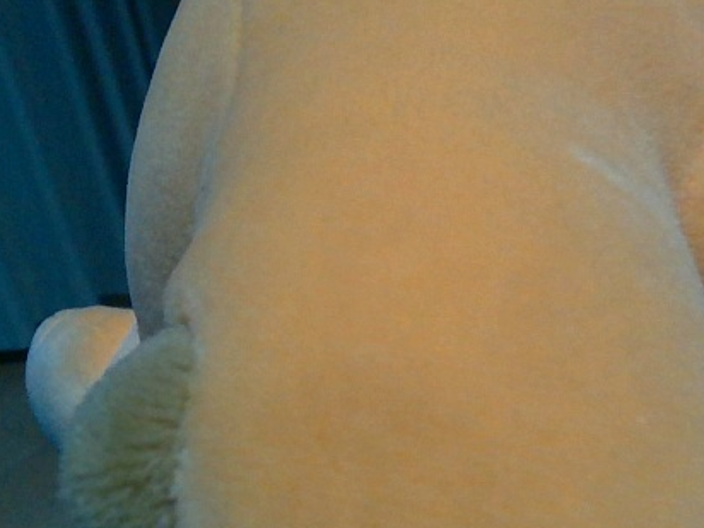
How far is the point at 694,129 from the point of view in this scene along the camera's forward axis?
0.089m

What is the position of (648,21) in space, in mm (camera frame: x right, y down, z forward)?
(38, -31, 87)

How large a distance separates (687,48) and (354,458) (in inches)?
2.68

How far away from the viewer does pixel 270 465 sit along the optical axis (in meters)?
0.069

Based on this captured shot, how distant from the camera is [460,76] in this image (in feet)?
0.248

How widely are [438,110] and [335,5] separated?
24 millimetres

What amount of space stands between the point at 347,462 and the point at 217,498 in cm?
1.5

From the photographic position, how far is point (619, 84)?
0.271 ft

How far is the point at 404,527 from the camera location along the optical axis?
0.210 feet

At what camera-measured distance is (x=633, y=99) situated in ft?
0.274

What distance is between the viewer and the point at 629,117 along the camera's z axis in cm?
8.3

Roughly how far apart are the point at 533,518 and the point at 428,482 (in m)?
0.011

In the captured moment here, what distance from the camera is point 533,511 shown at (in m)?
0.063

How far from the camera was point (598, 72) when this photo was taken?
3.22 inches

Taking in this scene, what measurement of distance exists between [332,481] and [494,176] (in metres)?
0.034

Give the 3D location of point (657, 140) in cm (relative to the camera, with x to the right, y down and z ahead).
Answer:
(3.8, -1.5, 8.5)

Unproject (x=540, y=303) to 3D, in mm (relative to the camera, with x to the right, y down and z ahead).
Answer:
(18, 4, 64)
